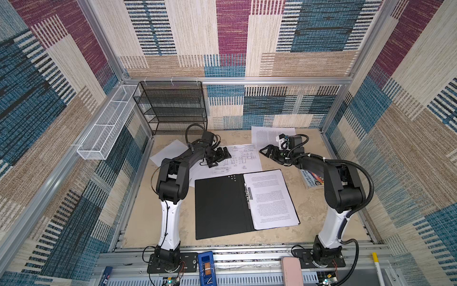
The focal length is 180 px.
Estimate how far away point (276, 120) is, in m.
1.224
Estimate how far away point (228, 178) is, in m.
1.003
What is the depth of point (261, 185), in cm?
97.5
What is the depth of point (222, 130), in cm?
126.6
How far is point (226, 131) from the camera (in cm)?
125.3
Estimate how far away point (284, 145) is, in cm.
92.0
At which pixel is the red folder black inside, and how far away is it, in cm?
(210, 213), 87.5 cm
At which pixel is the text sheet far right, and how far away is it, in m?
(271, 205), 0.904 m
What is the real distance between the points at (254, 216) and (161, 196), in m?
0.461
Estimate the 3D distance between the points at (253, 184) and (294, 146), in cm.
30.9
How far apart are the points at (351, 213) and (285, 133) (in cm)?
74.0
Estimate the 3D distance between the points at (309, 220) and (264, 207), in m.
0.219
